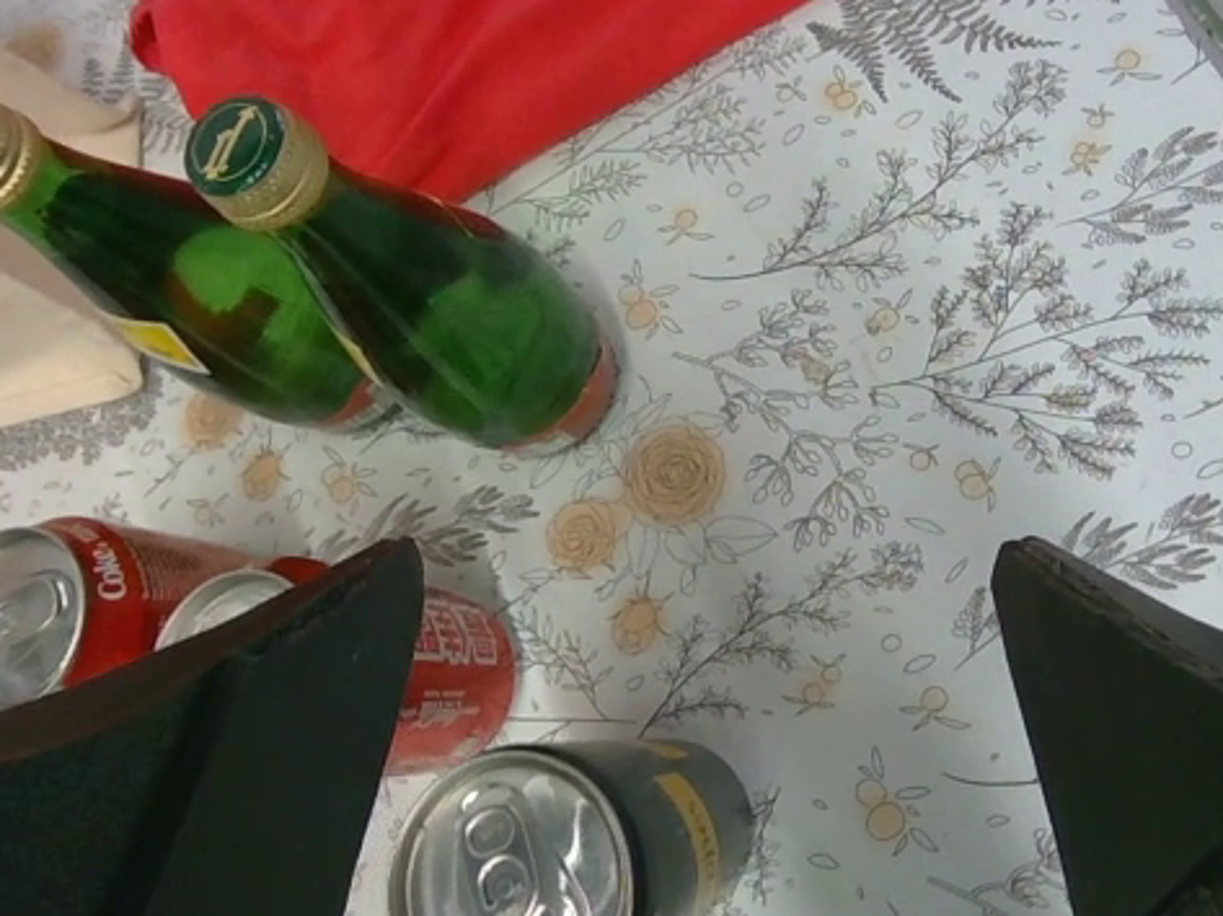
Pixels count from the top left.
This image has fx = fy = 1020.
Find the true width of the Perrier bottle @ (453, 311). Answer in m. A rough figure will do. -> 0.05 m.
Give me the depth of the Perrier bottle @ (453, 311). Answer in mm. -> 286 mm.
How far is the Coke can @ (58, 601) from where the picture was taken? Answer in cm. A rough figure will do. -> 29 cm.
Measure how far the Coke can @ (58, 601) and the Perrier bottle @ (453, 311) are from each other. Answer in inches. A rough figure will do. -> 6 in.
